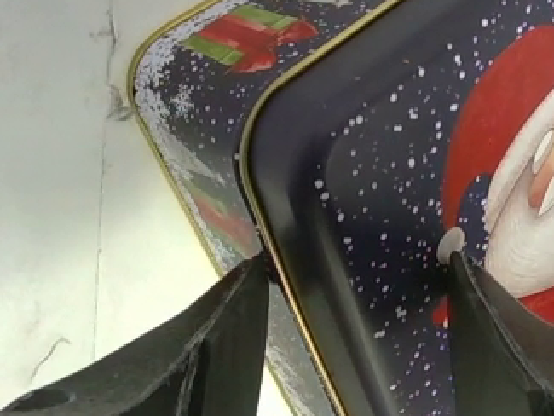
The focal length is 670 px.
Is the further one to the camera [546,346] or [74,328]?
[74,328]

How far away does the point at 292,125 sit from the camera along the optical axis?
11.3cm

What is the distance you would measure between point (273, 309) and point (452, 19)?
0.246 ft

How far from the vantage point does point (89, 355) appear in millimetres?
178

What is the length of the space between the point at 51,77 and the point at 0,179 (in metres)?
0.024

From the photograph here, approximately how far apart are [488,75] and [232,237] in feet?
0.213

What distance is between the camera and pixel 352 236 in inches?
4.85

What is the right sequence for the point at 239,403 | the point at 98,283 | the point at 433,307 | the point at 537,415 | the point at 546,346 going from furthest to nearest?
the point at 98,283 > the point at 433,307 > the point at 239,403 > the point at 546,346 > the point at 537,415

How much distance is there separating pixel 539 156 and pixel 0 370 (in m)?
0.136

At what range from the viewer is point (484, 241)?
152mm

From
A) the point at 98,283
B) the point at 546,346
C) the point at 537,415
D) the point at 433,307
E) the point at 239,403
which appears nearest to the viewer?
the point at 537,415

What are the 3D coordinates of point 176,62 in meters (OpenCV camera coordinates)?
(-0.020, -0.030, 0.141)

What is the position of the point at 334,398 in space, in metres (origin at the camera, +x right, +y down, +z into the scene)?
(0.014, 0.044, 0.154)

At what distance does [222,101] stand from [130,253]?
0.205ft

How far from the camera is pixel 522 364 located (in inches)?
3.28

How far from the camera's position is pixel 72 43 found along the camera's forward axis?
14.2cm

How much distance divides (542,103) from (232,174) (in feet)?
0.244

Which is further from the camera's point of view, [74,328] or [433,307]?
[74,328]

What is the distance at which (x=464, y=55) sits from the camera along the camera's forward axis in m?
0.125

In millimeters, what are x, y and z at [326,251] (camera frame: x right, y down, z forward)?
(9, 8, 122)

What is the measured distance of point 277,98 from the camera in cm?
11.7

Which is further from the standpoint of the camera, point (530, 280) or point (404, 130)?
point (530, 280)

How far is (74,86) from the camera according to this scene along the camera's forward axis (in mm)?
146
